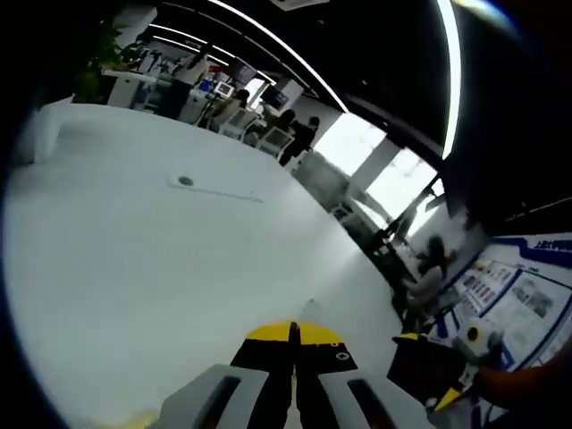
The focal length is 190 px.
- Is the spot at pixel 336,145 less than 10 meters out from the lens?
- yes
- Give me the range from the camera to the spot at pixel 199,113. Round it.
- 2.2 meters from the camera.
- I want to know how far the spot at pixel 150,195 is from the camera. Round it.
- 0.3 meters or so.
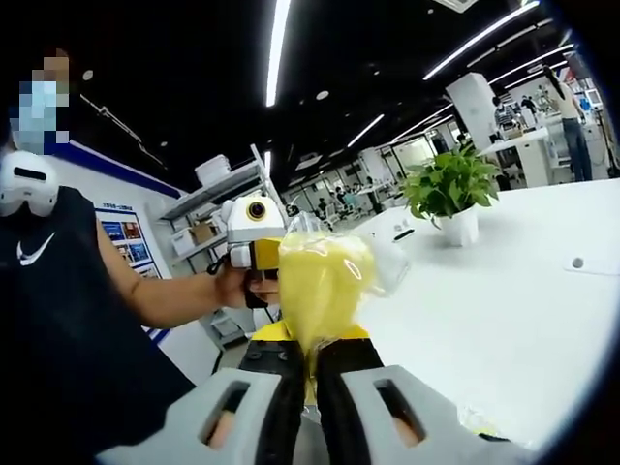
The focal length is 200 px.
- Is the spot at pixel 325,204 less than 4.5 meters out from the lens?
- no
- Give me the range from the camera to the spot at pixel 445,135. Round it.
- 4.7 meters from the camera.
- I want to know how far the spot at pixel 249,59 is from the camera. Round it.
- 1.6 meters or so.
